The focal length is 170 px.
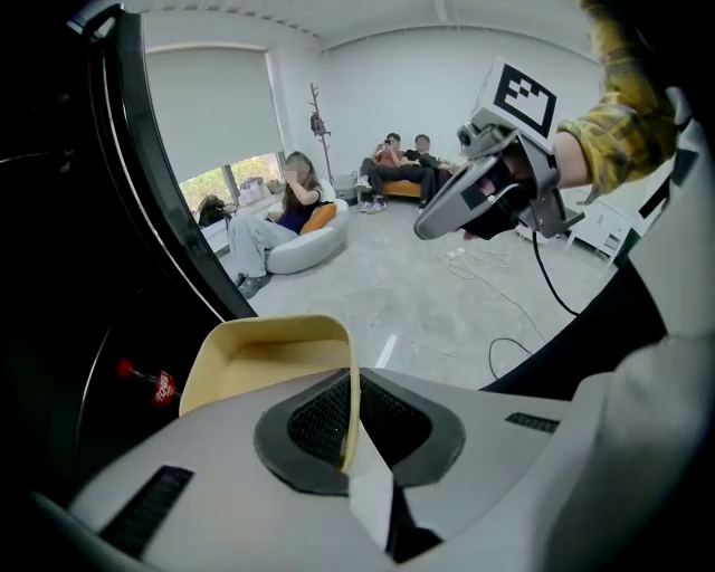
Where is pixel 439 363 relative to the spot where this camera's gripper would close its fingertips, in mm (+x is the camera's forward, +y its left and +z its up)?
(545, -349, -290)

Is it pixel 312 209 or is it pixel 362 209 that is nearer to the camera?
pixel 312 209

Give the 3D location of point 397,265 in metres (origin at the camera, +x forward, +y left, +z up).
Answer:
(1.186, -0.282, 0.143)

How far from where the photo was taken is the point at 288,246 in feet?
3.608

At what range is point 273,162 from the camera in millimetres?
1995

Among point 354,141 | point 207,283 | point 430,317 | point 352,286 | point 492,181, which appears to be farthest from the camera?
point 354,141

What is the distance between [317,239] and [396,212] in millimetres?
1277

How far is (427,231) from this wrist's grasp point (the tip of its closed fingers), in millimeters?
139

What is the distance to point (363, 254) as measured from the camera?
132.6 centimetres

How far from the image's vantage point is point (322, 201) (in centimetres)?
119.7

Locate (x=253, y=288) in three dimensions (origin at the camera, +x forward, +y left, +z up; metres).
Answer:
(1.054, 0.724, -0.025)

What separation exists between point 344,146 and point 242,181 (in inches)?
69.58

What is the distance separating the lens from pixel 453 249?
1278 millimetres

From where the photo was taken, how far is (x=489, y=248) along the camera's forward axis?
1260mm

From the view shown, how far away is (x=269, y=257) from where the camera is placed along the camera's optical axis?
1.106 meters

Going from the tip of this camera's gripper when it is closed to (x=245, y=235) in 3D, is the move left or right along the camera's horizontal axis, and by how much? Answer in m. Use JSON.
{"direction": "left", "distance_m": 0.692}

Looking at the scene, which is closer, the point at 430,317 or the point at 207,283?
the point at 207,283

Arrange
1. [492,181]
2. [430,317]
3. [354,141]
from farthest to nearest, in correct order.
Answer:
[354,141] > [430,317] > [492,181]

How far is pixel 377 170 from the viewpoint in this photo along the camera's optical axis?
1.868 m

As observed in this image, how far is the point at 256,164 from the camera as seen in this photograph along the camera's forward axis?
179.7 cm

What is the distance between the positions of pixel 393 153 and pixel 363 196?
35.30 inches

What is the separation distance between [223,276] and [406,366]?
27.99 inches

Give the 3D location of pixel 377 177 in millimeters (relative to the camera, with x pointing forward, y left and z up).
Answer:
(1867, -236, 1341)

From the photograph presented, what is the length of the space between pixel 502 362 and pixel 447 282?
22.42 inches

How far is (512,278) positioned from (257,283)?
182.1 centimetres

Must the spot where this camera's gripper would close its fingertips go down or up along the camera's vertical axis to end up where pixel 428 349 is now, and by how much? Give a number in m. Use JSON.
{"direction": "down", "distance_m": 0.241}

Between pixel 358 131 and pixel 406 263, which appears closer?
pixel 406 263
